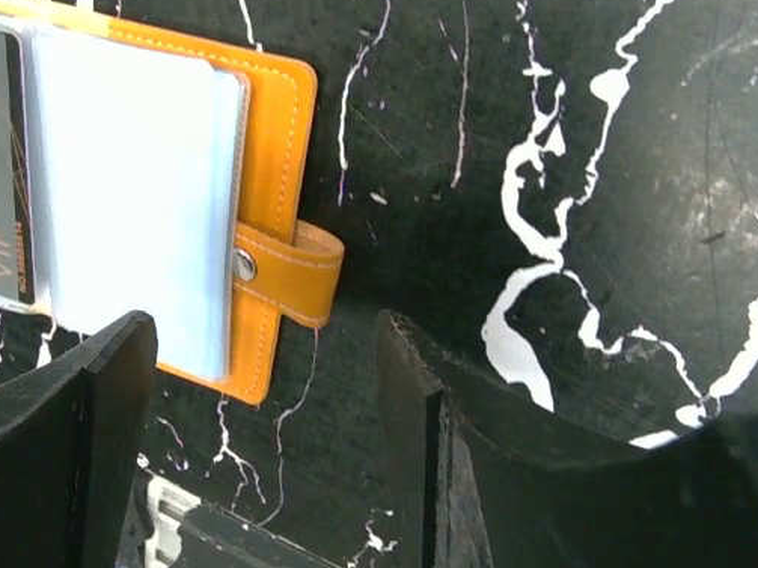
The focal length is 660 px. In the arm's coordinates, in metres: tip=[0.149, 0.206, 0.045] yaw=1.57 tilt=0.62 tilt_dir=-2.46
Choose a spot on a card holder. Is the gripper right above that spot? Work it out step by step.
Card holder: at (287, 256)
Where the gripper would land: (308, 277)
Offset right in the image ≈ -0.006 m
Offset up in the image ≈ 0.005 m
Image right, in the arm's axes = (cos(yaw), sin(yaw)) = (cos(1.57), sin(1.57)) = (0.001, 1.000)
Image up, in the arm's axes = (-sin(yaw), cos(yaw)) = (-1.000, 0.001)
Move = offset right × image right + offset up × image up = -0.006 × (0.001, 1.000) + 0.005 × (-1.000, 0.001) = (-0.005, -0.006) m
New position = tip + move = (0.149, 0.206) + (-0.005, -0.006) = (0.144, 0.200) m
Distance to move = √((-0.005)² + (-0.006)²) = 0.008 m
Lined up (within 0.02 m)? 0.008 < 0.02, so yes
